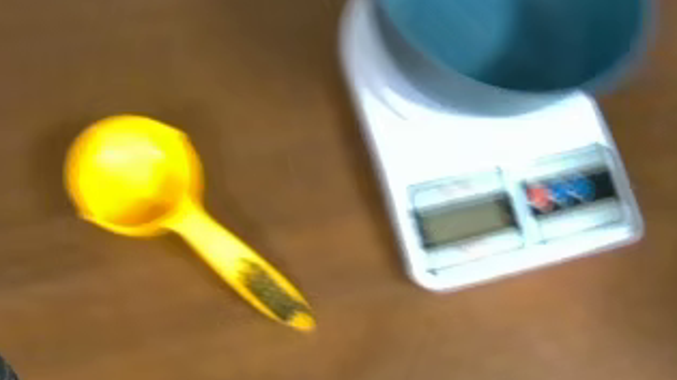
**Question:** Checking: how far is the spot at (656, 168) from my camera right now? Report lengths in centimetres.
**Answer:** 47.7 centimetres

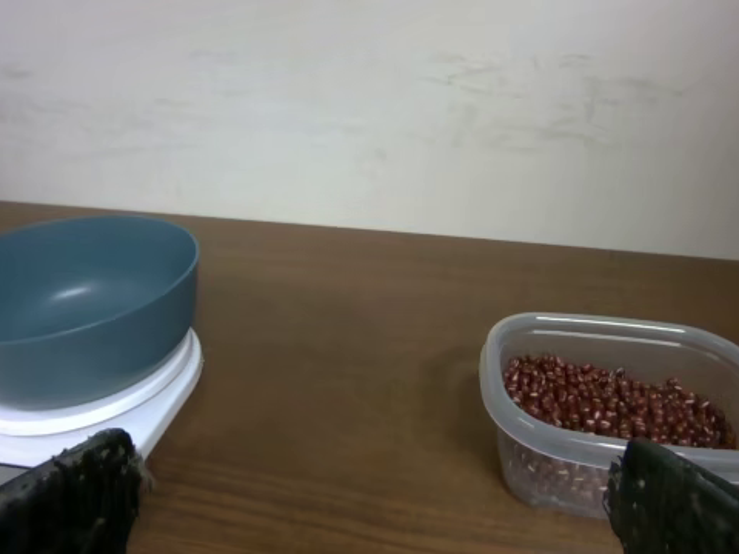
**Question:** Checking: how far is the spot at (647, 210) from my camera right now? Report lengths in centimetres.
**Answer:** 57.3 centimetres

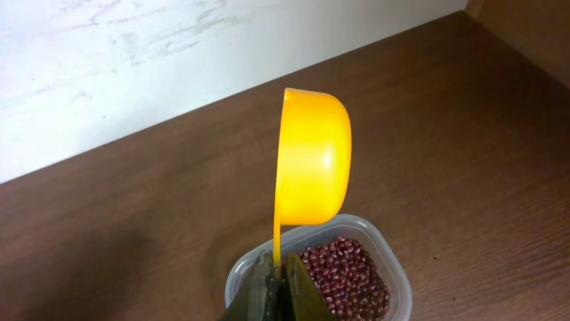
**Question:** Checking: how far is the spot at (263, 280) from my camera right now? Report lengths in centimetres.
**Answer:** 7.2 centimetres

